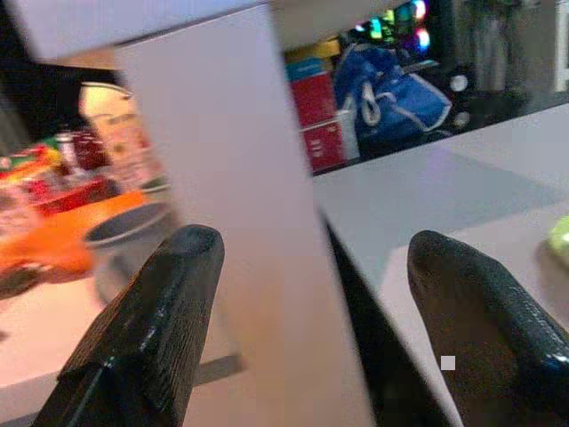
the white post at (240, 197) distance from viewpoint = 245 millimeters
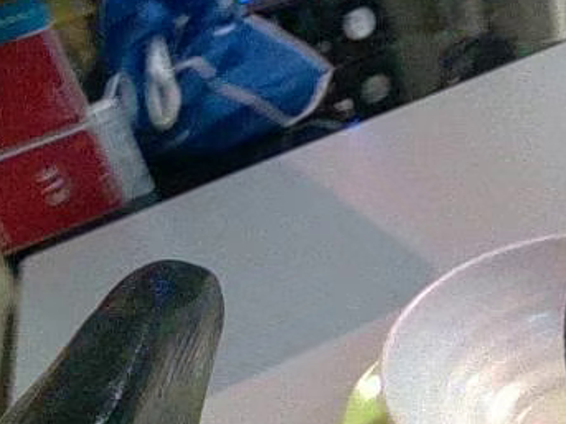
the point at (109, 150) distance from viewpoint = 797 millimeters
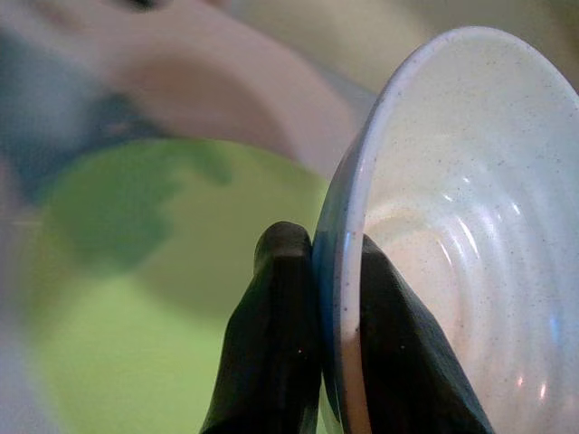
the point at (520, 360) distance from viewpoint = 159 millimeters
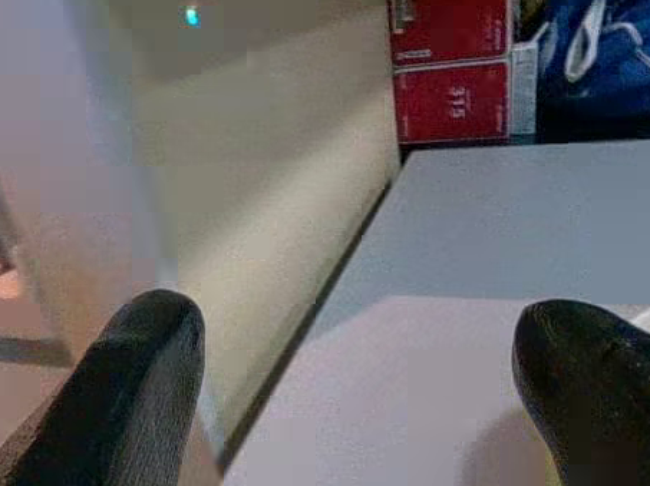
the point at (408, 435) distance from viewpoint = 320 millimeters
